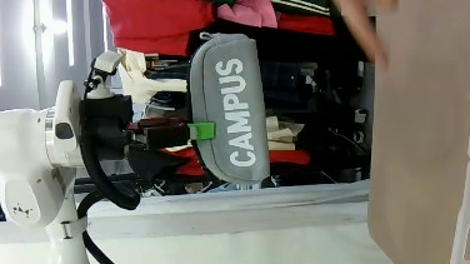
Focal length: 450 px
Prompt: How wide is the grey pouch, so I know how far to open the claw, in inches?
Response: I'd estimate 3.9 inches.

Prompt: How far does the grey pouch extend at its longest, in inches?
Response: About 8.0 inches.

